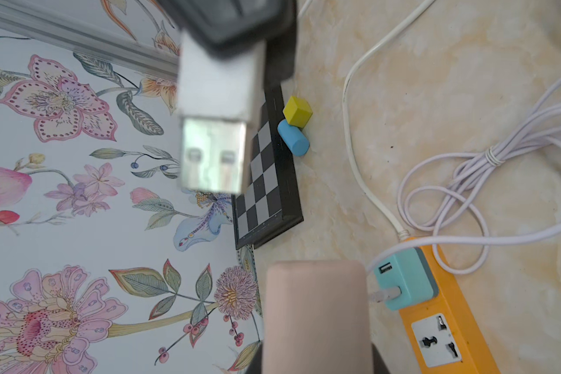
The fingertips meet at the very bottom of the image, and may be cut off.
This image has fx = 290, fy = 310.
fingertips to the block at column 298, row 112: 37.6 cm.
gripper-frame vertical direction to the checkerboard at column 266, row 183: Down.
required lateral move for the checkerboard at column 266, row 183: Left.
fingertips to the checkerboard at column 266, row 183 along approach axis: 35.7 cm.
